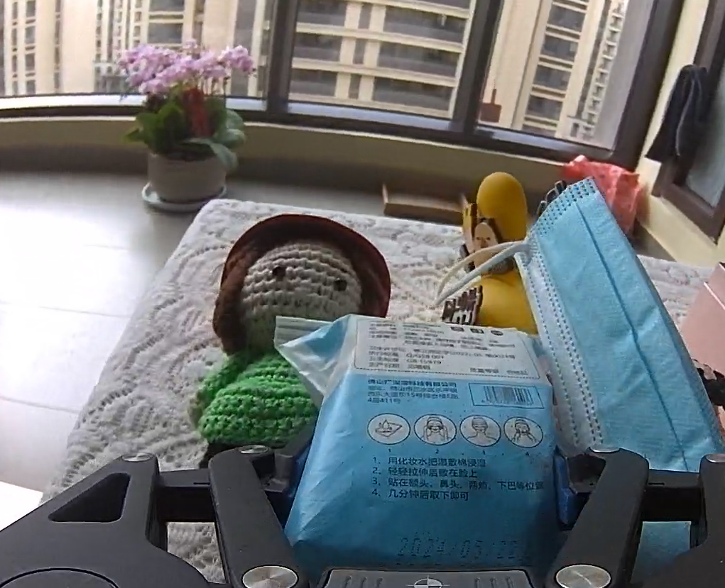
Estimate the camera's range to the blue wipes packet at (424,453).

3.8 inches

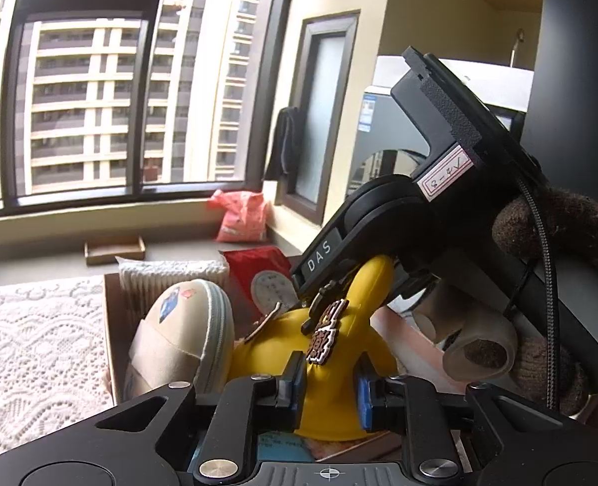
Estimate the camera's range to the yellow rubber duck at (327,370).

4.8 inches

